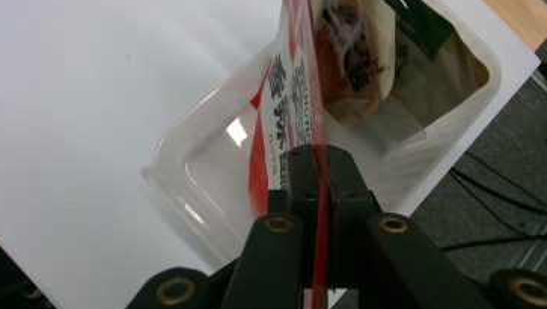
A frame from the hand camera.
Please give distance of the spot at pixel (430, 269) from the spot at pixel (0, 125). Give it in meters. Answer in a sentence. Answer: In the real scene, the spot at pixel (430, 269) and the spot at pixel (0, 125) are separated by 0.327 m, point to point.
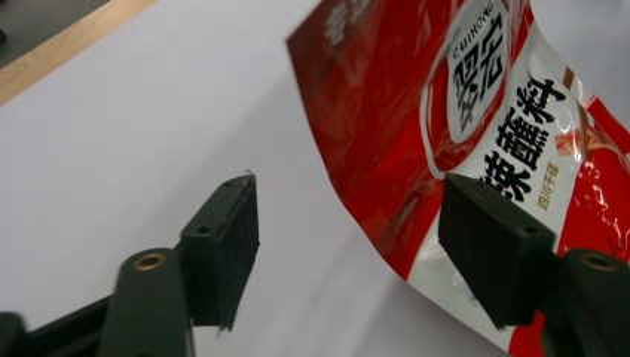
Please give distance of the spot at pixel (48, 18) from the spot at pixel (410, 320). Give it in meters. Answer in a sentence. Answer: In the real scene, the spot at pixel (48, 18) and the spot at pixel (410, 320) are separated by 1.909 m, point to point.
